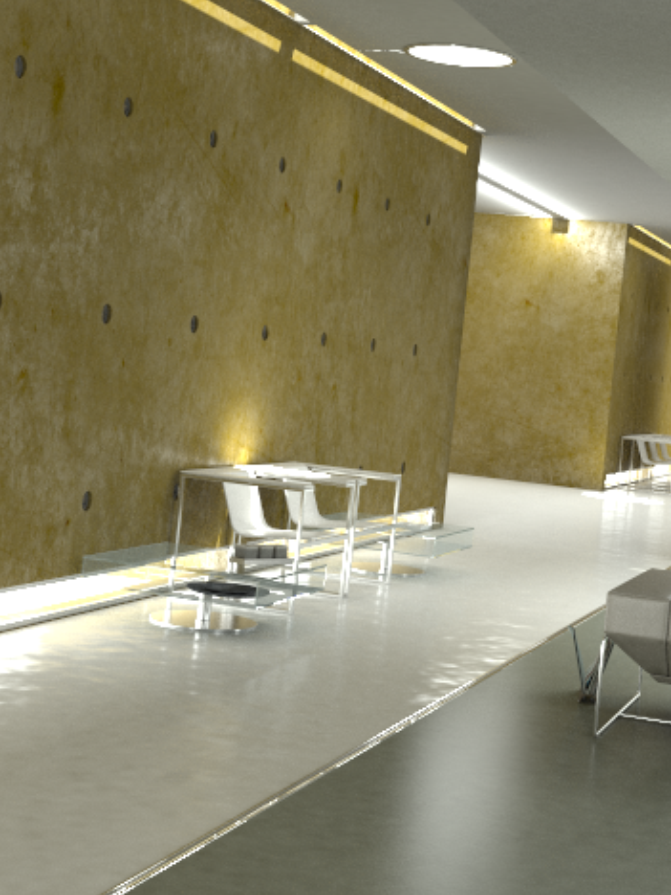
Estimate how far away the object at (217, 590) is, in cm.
808.1
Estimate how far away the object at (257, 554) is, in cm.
842.4
